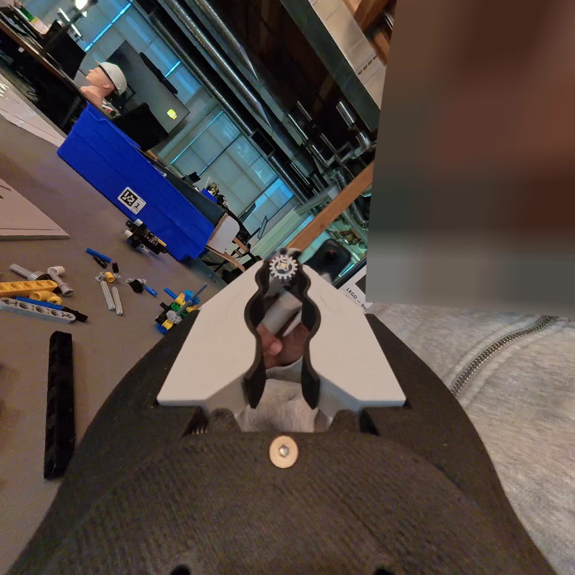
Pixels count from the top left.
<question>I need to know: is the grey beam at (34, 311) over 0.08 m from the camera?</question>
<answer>Yes.</answer>
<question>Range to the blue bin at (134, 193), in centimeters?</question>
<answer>Around 44.3 cm.</answer>
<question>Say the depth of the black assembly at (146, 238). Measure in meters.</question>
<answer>Around 0.386 m.</answer>
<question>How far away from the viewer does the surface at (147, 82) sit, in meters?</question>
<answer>Around 4.993 m.</answer>
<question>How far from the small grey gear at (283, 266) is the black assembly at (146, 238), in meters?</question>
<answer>Around 0.340 m.</answer>
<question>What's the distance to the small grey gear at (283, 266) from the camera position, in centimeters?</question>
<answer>Around 13.9 cm.</answer>
